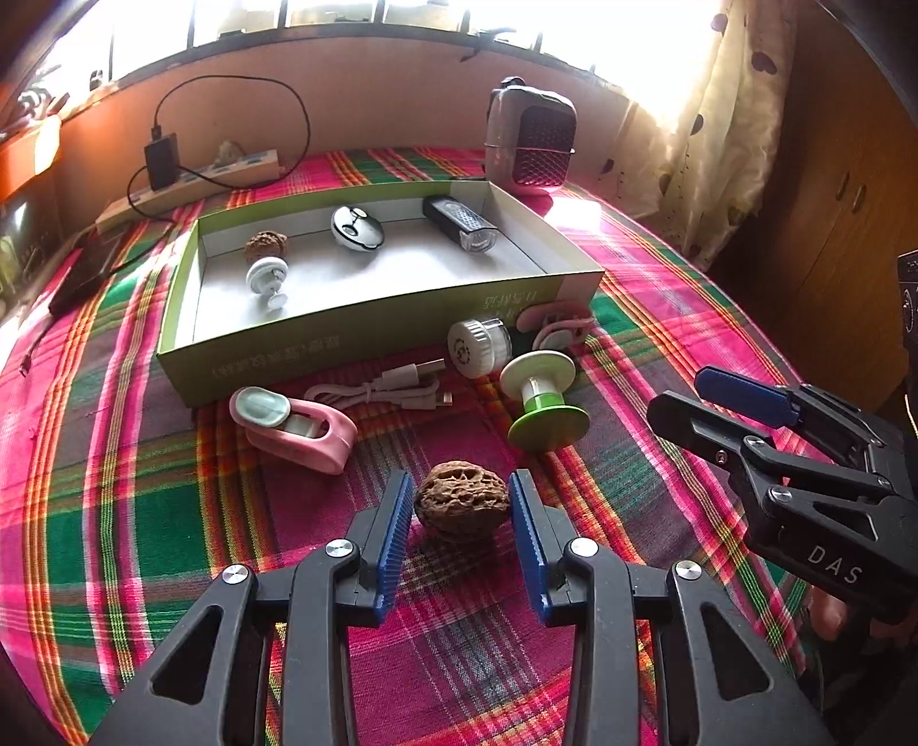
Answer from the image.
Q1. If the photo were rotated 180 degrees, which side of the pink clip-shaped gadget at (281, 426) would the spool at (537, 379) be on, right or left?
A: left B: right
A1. A

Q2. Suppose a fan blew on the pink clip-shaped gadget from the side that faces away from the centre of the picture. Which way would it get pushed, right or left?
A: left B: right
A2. B

